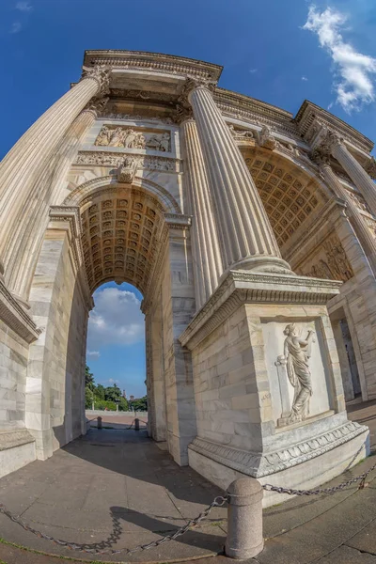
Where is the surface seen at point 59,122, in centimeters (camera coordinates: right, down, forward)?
(-502, -623, 1095)

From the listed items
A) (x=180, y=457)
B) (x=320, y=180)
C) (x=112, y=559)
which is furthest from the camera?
(x=320, y=180)

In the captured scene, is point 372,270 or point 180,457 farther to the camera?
point 372,270

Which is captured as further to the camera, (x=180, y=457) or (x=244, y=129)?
(x=244, y=129)

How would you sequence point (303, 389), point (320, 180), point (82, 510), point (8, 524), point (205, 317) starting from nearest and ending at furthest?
point (8, 524) < point (82, 510) < point (303, 389) < point (205, 317) < point (320, 180)

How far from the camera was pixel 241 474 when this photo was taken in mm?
4047

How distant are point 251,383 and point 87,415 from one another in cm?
3092

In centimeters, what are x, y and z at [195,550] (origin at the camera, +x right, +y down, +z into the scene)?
(7, 273, 285)

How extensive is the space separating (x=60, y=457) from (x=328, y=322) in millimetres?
7629

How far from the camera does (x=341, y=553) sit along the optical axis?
8.34ft

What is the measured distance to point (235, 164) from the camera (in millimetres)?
8977

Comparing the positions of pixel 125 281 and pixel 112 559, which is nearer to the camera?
pixel 112 559

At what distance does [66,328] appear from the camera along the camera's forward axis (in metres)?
11.1

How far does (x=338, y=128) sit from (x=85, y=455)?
2562cm

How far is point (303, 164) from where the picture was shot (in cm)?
1767

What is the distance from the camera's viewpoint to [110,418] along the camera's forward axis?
31.0 meters

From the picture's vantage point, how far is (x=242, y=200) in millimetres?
7691

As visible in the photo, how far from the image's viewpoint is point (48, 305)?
28.7ft

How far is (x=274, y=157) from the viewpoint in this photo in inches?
680

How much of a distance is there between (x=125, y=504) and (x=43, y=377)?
4.90 meters

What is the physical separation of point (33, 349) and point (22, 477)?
3.45 meters

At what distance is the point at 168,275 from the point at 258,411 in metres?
6.66

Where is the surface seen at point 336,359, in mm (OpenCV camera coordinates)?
(2773, 1443, 5211)
